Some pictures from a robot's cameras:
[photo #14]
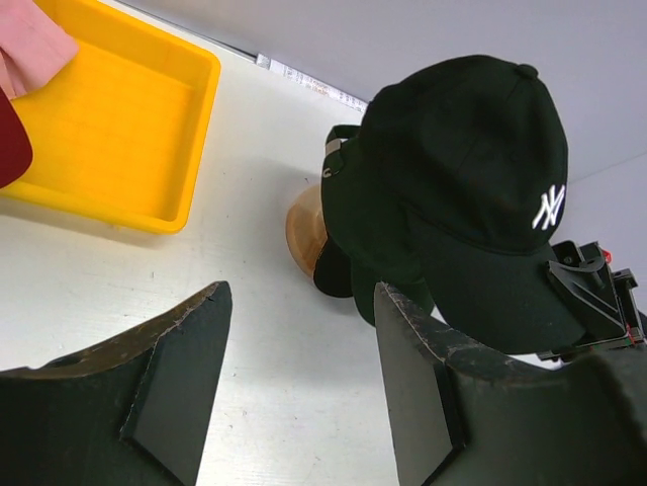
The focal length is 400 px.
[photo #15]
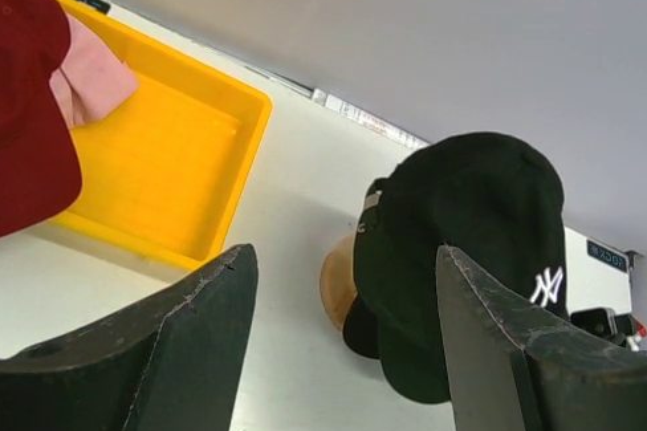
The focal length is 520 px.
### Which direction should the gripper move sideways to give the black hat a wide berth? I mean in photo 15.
Left.

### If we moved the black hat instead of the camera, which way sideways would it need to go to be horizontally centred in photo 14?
Left.

